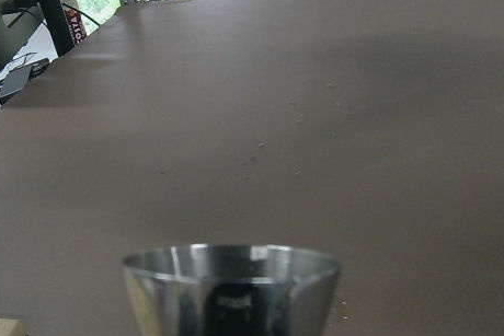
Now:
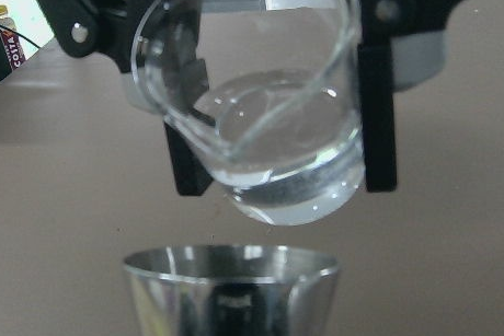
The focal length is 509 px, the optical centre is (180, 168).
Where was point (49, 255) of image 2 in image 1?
[101, 195]
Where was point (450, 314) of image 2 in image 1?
[458, 244]
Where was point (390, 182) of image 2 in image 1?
moved
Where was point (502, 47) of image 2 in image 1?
out of view
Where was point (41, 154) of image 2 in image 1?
[97, 115]
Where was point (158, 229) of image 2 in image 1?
[196, 175]
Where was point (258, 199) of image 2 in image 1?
moved
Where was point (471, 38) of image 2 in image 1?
out of view
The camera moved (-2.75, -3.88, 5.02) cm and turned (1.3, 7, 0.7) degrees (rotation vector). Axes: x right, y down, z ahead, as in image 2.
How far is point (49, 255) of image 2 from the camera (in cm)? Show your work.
Same point in image 1: (101, 195)
Lens distortion: small
With the camera's turn undone = (101, 195) rotated by (-1.3, -7, -0.7) degrees = (36, 209)
Parallax in y = 209 − 255 = -46 px
Pixels from centre = 209 − 168 = 41 px
Depth = (focal length × move down − pixels from centre × move ahead) ÷ parallax = (509 × (-3.88) − 41 × 5.02) ÷ (-46) = (-1974.92 − 205.82) ÷ (-46) = -2180.74 ÷ (-46) = 47.4 cm
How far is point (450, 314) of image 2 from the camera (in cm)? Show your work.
Same point in image 1: (458, 244)
Lens distortion: small
With the camera's turn undone = (458, 244) rotated by (-1.3, -7, -0.7) degrees = (384, 248)
Parallax in x = 384 − 450 = -66 px
Pixels from centre = 384 − 180 = 204 px
Depth = (focal length × move right − pixels from centre × move ahead) ÷ parallax = (509 × (-2.75) − 204 × 5.02) ÷ (-66) = (-1399.75 − 1024.08) ÷ (-66) = -2423.83 ÷ (-66) = 36.7 cm
